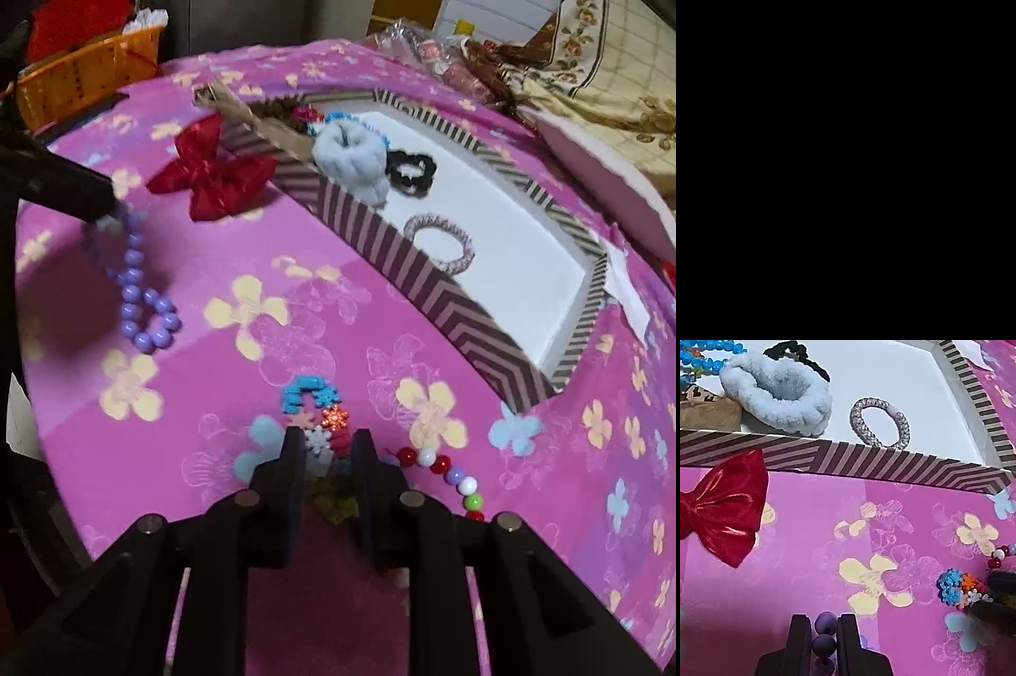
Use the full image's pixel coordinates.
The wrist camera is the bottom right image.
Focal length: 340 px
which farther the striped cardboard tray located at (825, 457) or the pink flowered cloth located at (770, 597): The striped cardboard tray.
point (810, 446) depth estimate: 210 mm.
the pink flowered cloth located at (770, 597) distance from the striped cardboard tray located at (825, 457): 97 mm.
